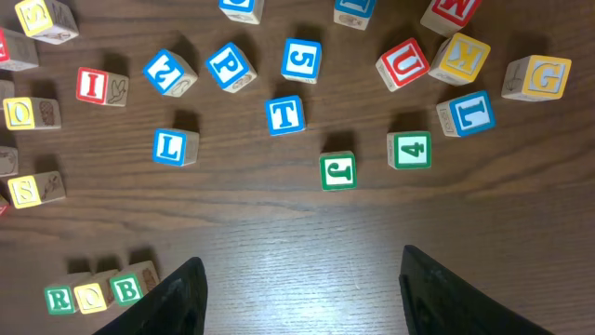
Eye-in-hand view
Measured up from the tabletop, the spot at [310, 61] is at 3.1 centimeters.
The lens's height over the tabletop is 28.9 centimeters.
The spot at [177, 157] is 3.0 centimeters above the tabletop.
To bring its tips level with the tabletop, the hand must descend 20.0 centimeters.
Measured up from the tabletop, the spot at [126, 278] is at 2.9 centimeters.
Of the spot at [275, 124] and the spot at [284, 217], the spot at [284, 217] is lower.
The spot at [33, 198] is 3.0 centimeters above the tabletop.
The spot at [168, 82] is 3.0 centimeters above the tabletop.
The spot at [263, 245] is 0.0 centimeters above the tabletop.
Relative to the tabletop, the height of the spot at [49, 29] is 2.9 centimeters.
